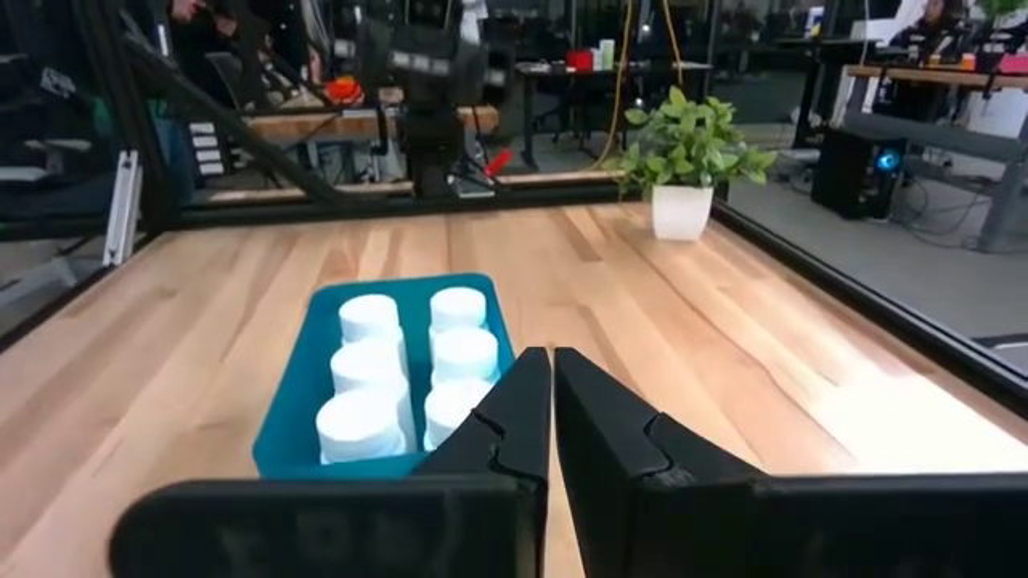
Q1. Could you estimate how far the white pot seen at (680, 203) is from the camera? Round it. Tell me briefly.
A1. Measured from the camera, the white pot seen at (680, 203) is 58 centimetres away.

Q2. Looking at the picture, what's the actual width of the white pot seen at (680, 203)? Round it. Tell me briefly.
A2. For the white pot seen at (680, 203), the width is 6 centimetres.

